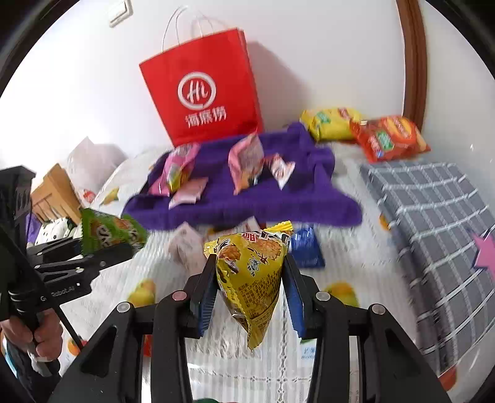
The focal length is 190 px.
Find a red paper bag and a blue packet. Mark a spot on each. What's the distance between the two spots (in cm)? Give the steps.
Red paper bag: at (204, 93), depth ≈ 33.4 cm
Blue packet: at (306, 248), depth ≈ 21.0 cm
Gap in the image plane ≈ 33.1 cm
Depth gap = 33.4 - 21.0 = 12.4 cm
Total distance = √(gap in the image plane² + depth gap²) = √(33.1² + 12.4²) = 35.3 cm
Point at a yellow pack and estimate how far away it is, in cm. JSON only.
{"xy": [331, 124], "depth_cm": 35.6}
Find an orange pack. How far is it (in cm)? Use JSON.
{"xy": [390, 139], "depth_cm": 28.5}
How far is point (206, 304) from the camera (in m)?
0.076
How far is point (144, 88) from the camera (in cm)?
40.6
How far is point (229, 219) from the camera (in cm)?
25.8
